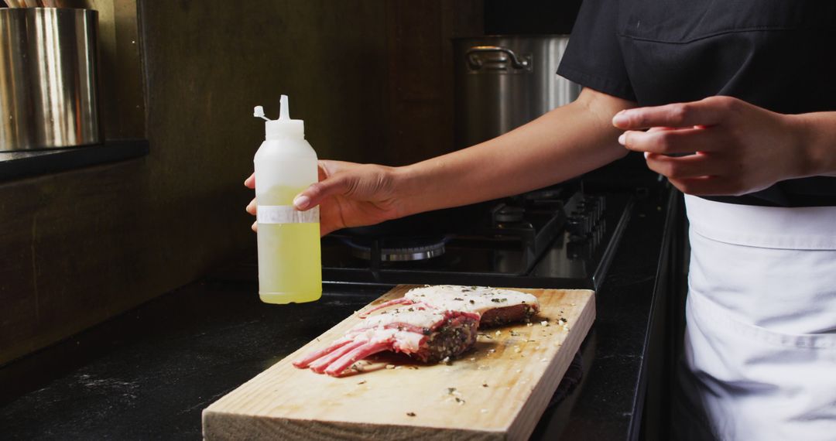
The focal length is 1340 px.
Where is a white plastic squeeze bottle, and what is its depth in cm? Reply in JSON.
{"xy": [282, 217], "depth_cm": 148.3}
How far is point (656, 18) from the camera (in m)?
1.669
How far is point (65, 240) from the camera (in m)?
1.647
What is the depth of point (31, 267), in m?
1.592
